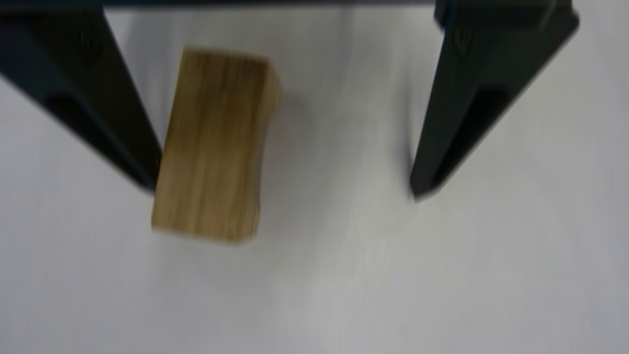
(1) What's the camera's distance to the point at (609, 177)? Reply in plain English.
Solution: About 112mm.
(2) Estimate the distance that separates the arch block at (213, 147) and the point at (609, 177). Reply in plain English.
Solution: Just about 138mm.
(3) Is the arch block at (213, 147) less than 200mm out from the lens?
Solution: yes
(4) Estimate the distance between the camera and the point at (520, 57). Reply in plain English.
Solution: Roughly 65mm from the viewpoint.
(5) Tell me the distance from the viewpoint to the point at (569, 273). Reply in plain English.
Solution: Somewhere near 110mm.
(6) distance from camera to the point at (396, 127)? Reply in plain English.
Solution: Roughly 117mm from the viewpoint.
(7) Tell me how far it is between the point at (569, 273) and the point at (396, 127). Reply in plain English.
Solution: Best guess: 79mm.
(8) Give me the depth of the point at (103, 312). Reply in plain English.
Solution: Its depth is about 118mm.
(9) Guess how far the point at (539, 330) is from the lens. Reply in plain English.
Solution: Estimated at 109mm.
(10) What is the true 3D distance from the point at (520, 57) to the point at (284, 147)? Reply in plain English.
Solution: Estimated: 78mm.
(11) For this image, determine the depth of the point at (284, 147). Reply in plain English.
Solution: I'd estimate 120mm.
